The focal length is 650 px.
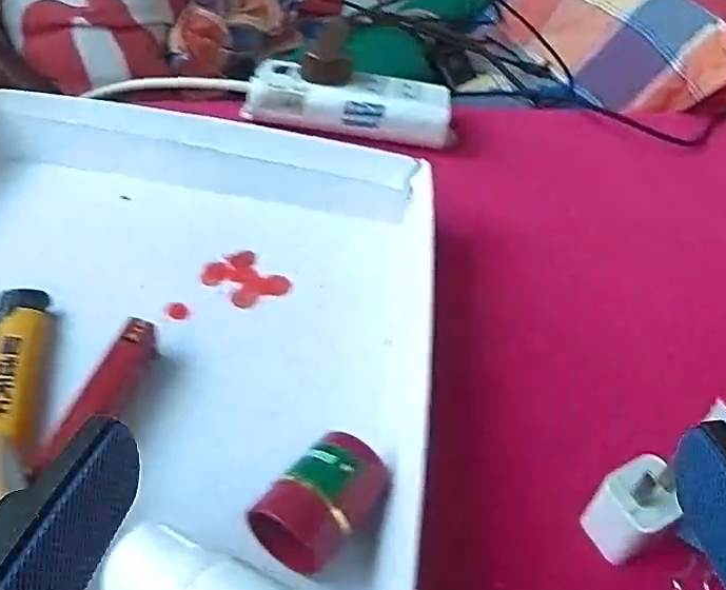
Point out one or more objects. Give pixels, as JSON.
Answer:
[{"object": "white tray", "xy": [405, 362]}]

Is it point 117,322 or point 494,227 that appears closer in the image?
point 117,322

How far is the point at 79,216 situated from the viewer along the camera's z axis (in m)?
0.303

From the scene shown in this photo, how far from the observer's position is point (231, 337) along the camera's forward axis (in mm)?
263

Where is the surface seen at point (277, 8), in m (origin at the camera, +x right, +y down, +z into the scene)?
(-0.090, -0.287, 0.607)

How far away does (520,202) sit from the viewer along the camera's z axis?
36.6cm

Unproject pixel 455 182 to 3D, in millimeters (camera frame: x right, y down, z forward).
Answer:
(54, -66, 375)

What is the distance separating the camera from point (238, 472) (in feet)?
0.715

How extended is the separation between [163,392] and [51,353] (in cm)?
5.2

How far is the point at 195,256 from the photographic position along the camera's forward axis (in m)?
0.295

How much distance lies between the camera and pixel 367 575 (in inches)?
7.69

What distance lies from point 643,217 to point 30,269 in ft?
1.121

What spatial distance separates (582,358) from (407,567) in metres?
0.152

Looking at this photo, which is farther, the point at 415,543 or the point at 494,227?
the point at 494,227

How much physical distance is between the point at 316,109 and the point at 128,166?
4.71 inches

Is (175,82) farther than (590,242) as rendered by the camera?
Yes

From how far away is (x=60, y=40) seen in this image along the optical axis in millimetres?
387

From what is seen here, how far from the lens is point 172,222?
31.0cm
